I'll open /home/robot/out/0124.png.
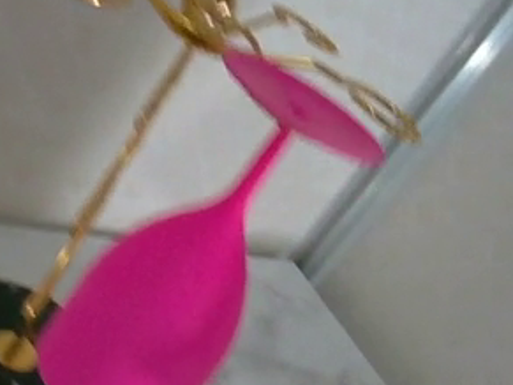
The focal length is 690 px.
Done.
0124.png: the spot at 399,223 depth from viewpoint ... 88.2 centimeters.
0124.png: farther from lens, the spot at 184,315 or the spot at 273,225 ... The spot at 273,225.
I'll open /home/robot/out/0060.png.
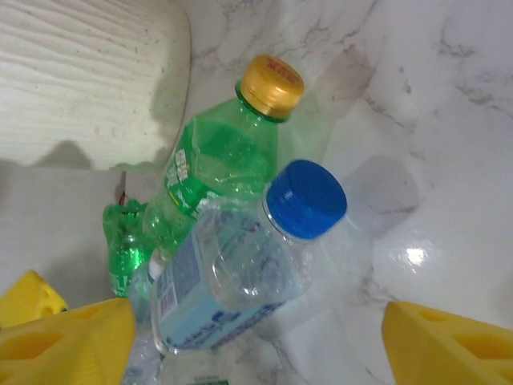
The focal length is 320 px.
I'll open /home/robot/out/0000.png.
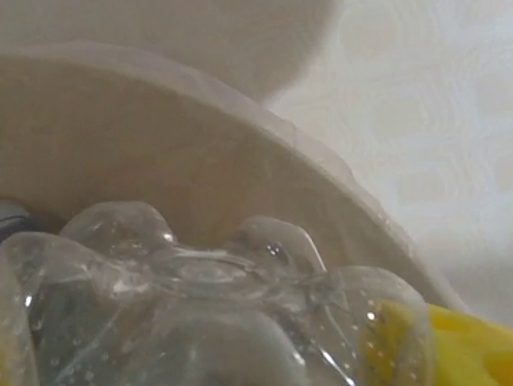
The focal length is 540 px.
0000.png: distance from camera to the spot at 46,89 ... 17.2 centimeters.
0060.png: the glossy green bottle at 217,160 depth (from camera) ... 16.6 centimeters.
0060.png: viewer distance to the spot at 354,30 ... 15.5 centimeters.
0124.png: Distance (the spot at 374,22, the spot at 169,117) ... 23.1 centimeters.
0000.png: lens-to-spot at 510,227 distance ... 30.1 centimeters.
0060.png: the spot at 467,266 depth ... 10.6 centimeters.
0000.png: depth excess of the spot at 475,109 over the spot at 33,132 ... 7.2 centimeters.
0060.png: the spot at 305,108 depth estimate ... 18.3 centimeters.
